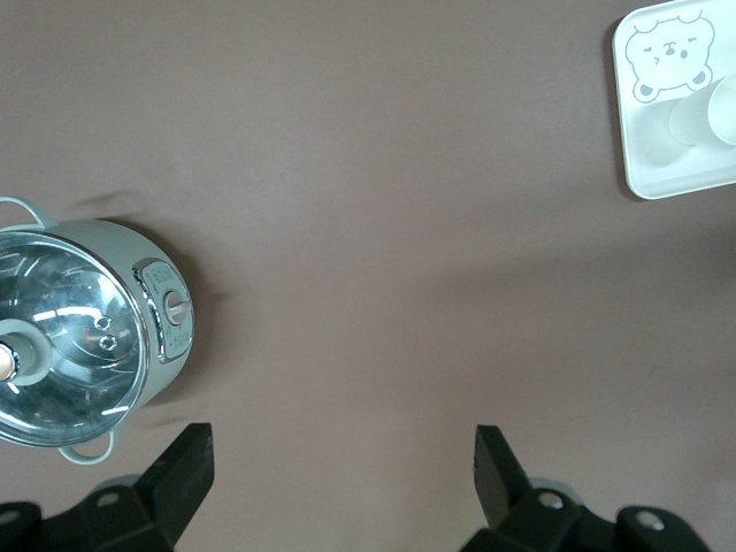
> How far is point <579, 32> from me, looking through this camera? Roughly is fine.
around 53 centimeters
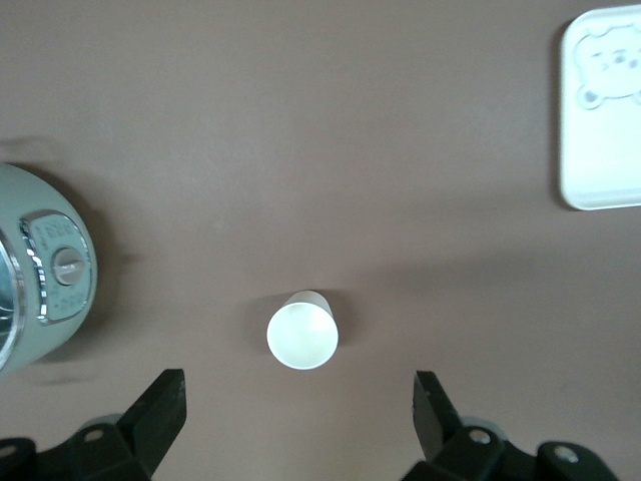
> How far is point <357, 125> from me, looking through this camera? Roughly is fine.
around 46 centimeters
